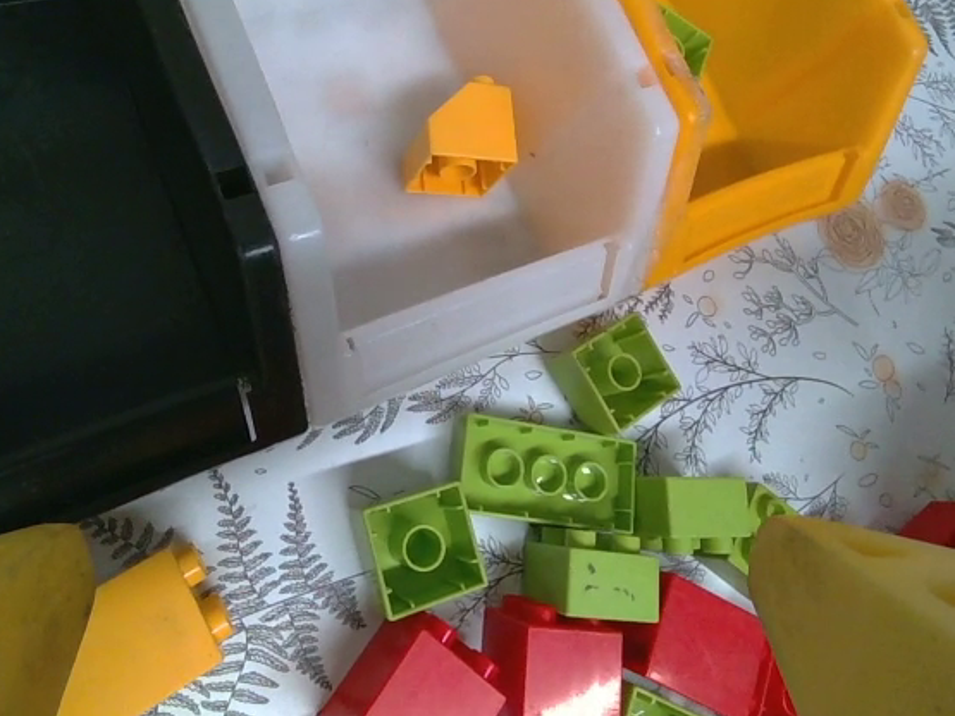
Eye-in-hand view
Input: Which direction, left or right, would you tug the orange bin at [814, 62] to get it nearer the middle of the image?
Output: Left
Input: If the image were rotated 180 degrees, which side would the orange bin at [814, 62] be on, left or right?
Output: Left
